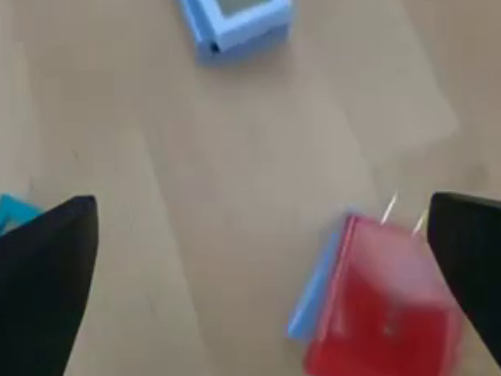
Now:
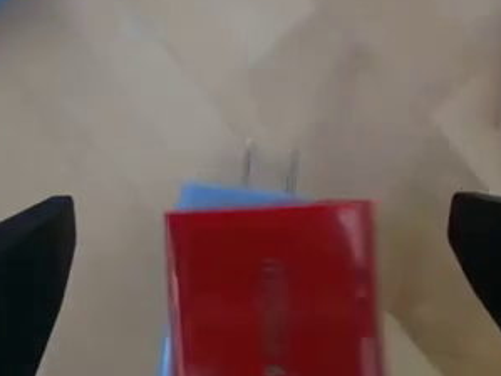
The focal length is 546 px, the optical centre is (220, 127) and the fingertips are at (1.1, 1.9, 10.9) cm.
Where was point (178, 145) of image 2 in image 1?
[338, 185]
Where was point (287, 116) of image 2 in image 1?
[420, 190]
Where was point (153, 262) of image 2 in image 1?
[295, 258]
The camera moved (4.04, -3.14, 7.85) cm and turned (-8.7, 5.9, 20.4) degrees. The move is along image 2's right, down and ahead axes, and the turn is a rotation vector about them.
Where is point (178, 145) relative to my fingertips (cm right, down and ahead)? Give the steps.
In image 1: (338, 185)
Lens distortion: small
Corrected for the turn = (338, 185) rotated by (8.7, -5.9, -20.4) degrees = (279, 69)
Parallax in x = 279 − 178 = 101 px
Pixels from centre = 279 − 220 = 59 px
Depth = (focal length × move right − pixels from centre × move ahead) / parallax = (546 × 4.04 − 59 × 7.85) / 101 = (2205.84 − 463.15) / 101 = 1742.69 / 101 = 17.3 cm
Right of the camera = (x − centre x) × depth / focal length = (178 − 220) × 17.3 / 546 = -1.3 cm
Down from the camera = (y − centre y) × depth / focal length = (145 − 127) × 17.3 / 546 = 0.6 cm
Offset = (right, down, depth) − fingertips = (-1.3, 0.6, 17.3) − (1.1, 1.9, 10.9) = (-2.4, -1.3, 6.4) cm
Between the fingers? no
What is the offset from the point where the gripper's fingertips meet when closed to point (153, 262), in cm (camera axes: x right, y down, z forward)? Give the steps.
In image 1: (295, 258)
Lens distortion: small
Corrected for the turn = (295, 258) rotated by (8.7, -5.9, -20.4) degrees = (264, 150)
Parallax in y = 150 − 262 = -112 px
Pixels from centre = 150 − 127 = 23 px
Depth = (focal length × move down − pixels from centre × move ahead) / parallax = (546 × (-3.14) − 23 × 7.85) / (-112) = (-1714.44 − 180.55) / (-112) = -1894.99 / (-112) = 16.9 cm
Right of the camera = (x − centre x) × depth / focal length = (153 − 220) × 16.9 / 546 = -2.1 cm
Down from the camera = (y − centre y) × depth / focal length = (262 − 127) × 16.9 / 546 = 4.2 cm
Offset = (right, down, depth) − fingertips = (-2.1, 4.2, 16.9) − (1.1, 1.9, 10.9) = (-3.2, 2.3, 6.0) cm
Between the fingers? no
